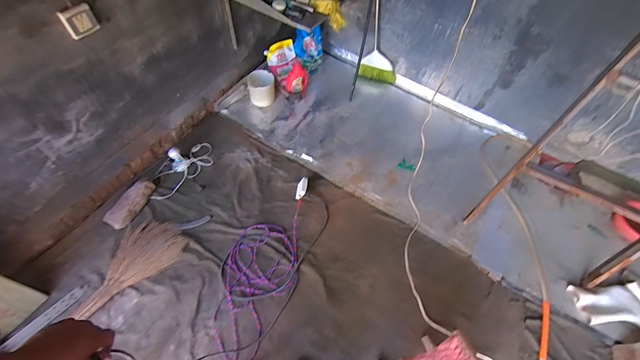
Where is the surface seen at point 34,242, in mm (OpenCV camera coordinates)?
(-1170, 257, 1193)

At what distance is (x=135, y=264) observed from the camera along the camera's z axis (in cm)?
122.9

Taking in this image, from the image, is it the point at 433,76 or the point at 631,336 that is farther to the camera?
the point at 433,76

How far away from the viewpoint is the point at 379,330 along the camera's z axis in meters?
1.183

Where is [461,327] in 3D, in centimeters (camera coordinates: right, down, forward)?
(58.6, 61.0, 120.6)

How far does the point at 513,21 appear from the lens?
1457 mm

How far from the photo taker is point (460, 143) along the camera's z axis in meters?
1.732

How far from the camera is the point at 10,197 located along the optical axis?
1082 mm

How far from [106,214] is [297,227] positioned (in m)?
0.855

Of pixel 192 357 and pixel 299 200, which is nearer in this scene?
pixel 192 357

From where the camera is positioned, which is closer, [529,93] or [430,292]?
[430,292]

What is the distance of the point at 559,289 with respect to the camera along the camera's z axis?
1.323 metres

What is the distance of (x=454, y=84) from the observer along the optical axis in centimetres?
181.4

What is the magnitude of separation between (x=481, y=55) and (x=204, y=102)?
157.6cm

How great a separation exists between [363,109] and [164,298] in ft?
4.806

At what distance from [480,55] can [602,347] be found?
1.489 meters

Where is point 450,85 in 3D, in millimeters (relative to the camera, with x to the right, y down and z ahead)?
(817, -595, 1832)

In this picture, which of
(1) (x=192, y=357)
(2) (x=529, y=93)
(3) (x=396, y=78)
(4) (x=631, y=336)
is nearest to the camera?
(1) (x=192, y=357)

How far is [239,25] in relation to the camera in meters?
1.537

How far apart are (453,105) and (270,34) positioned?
1237 mm

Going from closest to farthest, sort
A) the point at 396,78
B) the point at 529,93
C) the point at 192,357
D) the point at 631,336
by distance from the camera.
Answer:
the point at 192,357, the point at 631,336, the point at 529,93, the point at 396,78

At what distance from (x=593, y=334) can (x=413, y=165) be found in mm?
1050

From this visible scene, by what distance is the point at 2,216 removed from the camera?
108.5 cm
